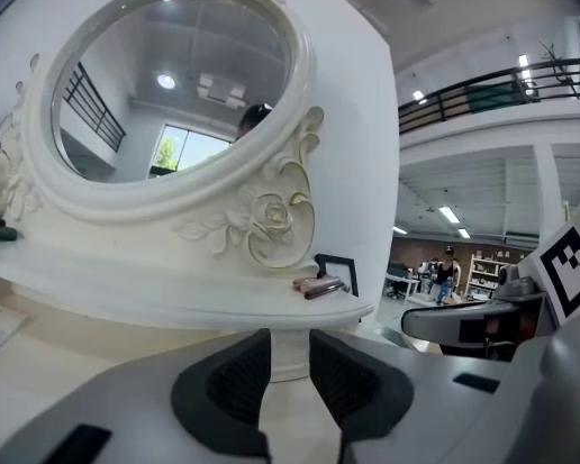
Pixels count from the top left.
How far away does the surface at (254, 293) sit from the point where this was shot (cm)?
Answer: It's roughly 18 centimeters from the lens.
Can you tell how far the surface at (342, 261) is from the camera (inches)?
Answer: Its depth is about 15 inches.
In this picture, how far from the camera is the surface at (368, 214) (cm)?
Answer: Close to 43 centimeters.
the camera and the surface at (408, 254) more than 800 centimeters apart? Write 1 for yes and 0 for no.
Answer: 0
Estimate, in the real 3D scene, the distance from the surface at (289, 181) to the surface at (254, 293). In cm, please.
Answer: It's about 19 centimeters.
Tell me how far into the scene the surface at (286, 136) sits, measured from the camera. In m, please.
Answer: About 0.26 meters from the camera.
